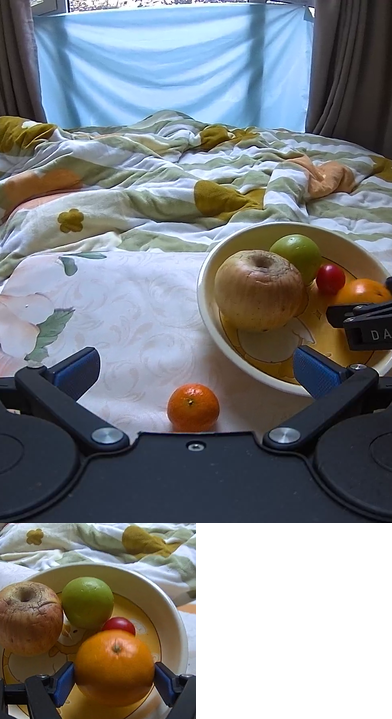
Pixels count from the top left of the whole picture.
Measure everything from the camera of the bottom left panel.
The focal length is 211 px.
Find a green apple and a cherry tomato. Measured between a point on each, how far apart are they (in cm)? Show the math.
Green apple: pixel (88, 605), depth ≈ 18.1 cm
Cherry tomato: pixel (119, 625), depth ≈ 18.6 cm
Difference across the image ≈ 3.2 cm
Depth difference = 18.6 - 18.1 = 0.5 cm
Total distance = √(difference across the image² + depth difference²) = √(3.2² + 0.5²) = 3.2 cm
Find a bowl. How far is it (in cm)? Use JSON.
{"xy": [177, 623], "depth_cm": 18.0}
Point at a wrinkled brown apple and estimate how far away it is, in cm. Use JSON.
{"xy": [26, 619], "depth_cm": 15.2}
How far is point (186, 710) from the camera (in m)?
0.066
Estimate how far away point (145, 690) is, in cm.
11.9
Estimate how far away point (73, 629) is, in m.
0.212
